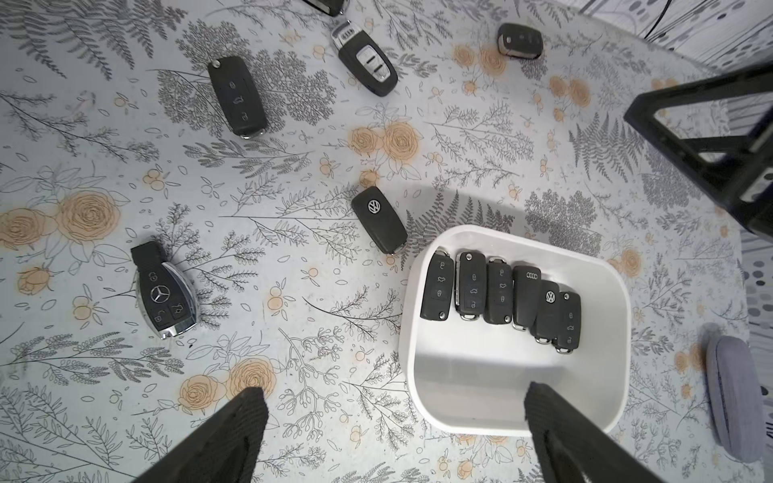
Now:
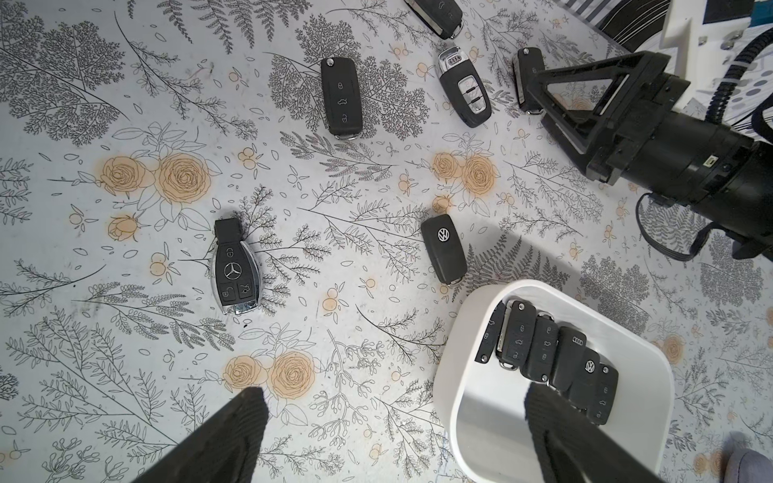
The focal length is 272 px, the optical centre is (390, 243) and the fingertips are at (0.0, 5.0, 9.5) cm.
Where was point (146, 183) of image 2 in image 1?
[49, 230]
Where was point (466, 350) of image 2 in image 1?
[412, 309]
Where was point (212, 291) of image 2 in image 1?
[146, 320]
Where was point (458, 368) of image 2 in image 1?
[409, 330]
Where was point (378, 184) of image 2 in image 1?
[298, 174]
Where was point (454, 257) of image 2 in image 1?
[390, 225]
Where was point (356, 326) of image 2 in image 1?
[308, 317]
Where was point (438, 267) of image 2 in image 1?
[377, 240]
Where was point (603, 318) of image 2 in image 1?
[554, 248]
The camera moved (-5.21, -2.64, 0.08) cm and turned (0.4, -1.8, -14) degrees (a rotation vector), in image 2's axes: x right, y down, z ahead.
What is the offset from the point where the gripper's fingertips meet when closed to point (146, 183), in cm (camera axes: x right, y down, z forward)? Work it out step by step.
In image 1: (49, 230)
Lens distortion: small
Corrected for the turn = (49, 230) rotated by (-0.4, 1.8, 14) degrees = (83, 154)
Disparity in x = 83 - 146 = -63 px
Pixels from centre = 83 - 390 = -307 px
Depth = (focal length · move right - pixels from centre · move ahead) / disparity = (272 · (-5.21) - (-307) · 0.08) / (-63) = (-1417.12 - (-24.56)) / (-63) = -1392.56 / (-63) = 22.1 cm
Right of the camera ≈ -19.9 cm
Down from the camera ≈ -4.6 cm
Offset = (right, down, depth) - fingertips = (-19.9, -4.6, 22.1) - (0.0, 5.0, 9.5) = (-19.9, -9.6, 12.6) cm
Between the fingers? no
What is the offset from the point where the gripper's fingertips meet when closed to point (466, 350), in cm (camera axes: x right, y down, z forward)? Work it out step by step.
In image 1: (412, 309)
Lens distortion: small
Corrected for the turn = (412, 309) rotated by (-0.4, 1.8, 14) degrees = (404, 316)
Disparity in x = 404 - 466 = -62 px
Pixels from centre = 404 - 390 = 14 px
Depth = (focal length · move right - pixels from centre · move ahead) / disparity = (272 · (-5.21) - 14 · 0.08) / (-62) = (-1417.12 - 1.12) / (-62) = -1418.24 / (-62) = 22.9 cm
Right of the camera ≈ 6.4 cm
Down from the camera ≈ 8.4 cm
Offset = (right, down, depth) - fingertips = (6.4, 8.4, 22.9) - (0.0, 5.0, 9.5) = (6.4, 3.4, 13.4) cm
Between the fingers? no
